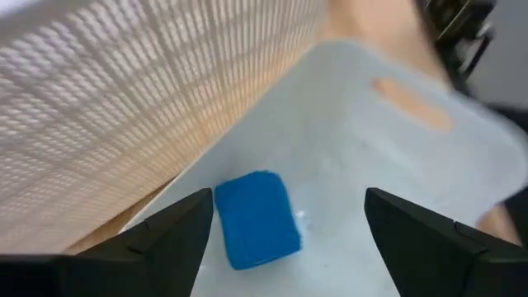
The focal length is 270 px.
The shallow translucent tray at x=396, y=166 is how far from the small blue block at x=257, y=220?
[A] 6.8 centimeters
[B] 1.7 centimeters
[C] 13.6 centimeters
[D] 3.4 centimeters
C
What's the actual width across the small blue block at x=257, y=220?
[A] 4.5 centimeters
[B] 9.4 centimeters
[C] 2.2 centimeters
A
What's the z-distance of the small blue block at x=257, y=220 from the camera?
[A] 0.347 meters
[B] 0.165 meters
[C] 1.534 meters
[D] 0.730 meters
B
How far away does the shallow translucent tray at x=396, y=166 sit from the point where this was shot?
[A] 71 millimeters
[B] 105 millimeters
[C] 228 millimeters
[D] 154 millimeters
C
